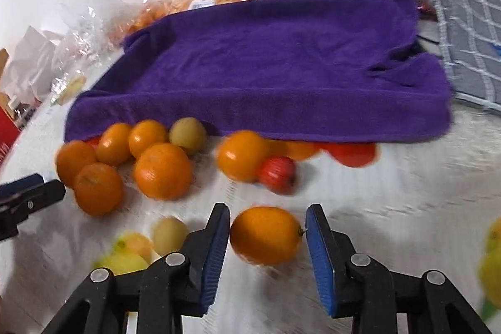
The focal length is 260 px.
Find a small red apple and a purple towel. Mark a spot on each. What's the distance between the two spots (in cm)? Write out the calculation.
Small red apple: pixel (277, 175), depth: about 14.5 cm
Purple towel: pixel (271, 71), depth: about 23.7 cm
Offset in the image plane: about 8.8 cm
Depth offset = 23.7 - 14.5 = 9.2 cm
Distance = sqrt(offset in the image plane^2 + depth offset^2) = sqrt(8.8^2 + 9.2^2) = 12.7 cm
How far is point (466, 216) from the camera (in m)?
0.118
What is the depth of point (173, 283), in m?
0.066
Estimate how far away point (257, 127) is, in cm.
18.1
